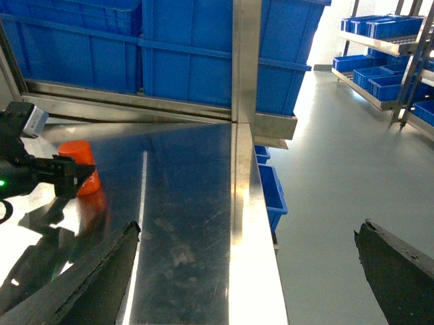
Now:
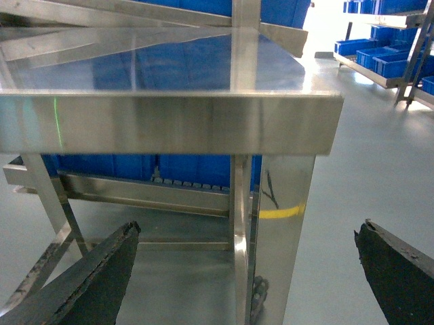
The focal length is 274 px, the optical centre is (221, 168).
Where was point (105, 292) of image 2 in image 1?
on the gripper
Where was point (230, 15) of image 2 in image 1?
[230, 106]
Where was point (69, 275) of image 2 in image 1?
on the gripper
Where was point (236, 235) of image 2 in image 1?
hidden
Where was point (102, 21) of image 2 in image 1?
[121, 117]
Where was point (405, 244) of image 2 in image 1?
on the gripper
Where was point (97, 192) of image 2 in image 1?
hidden
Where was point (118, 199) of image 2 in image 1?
hidden
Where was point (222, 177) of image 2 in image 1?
hidden
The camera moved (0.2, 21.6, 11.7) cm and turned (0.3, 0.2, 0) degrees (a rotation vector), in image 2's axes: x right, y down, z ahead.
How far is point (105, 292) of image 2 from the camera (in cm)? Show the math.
Match in image 1: it moves with the camera, so can't triangulate
Depth by eye ≈ 8.1 cm
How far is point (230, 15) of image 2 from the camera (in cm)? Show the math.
Match in image 1: (230, 106)
Lens distortion: small
With the camera's turn undone = (230, 106) rotated by (-0.3, -0.2, 0) degrees = (229, 108)
Shift in y = 108 - 15 = 93 px
Pixels from centre = 108 - 168 = -60 px
Depth = (focal length * move down - pixels from centre * move ahead) / shift = (274 * 21.6 - (-60) * 11.7) / 93 = (5918.4 - (-702)) / 93 = 6620.4 / 93 = 71.2 cm
